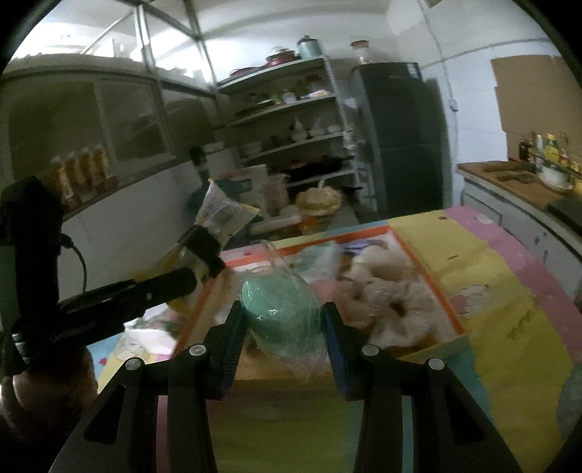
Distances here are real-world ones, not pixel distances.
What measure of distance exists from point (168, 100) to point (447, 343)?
1.696 metres

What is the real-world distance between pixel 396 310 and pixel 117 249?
2.525 feet

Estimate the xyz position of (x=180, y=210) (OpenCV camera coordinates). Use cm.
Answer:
(-51.0, -17.8, 97.9)

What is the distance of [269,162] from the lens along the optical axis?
6.754 ft

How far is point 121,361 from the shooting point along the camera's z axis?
0.841 ft

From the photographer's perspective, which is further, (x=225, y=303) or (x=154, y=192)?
(x=154, y=192)

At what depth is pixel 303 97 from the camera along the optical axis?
65.78 inches

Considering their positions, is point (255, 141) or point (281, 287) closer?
point (281, 287)

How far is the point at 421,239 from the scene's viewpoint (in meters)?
0.323

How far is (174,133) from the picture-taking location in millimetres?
1144

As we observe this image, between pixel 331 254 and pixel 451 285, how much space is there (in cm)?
16.2

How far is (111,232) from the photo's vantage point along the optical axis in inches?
22.24

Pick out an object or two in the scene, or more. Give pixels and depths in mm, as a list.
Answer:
- cardboard box [438, 293]: 193 mm
- wrapped green roll [280, 309]: 105 mm

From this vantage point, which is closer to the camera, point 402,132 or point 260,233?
point 260,233

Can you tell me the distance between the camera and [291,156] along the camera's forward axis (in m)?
2.050

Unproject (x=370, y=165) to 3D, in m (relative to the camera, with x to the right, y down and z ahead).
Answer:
(0.799, -0.793, 1.944)

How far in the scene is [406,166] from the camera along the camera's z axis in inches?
63.08

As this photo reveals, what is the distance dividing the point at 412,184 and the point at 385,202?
29.8cm
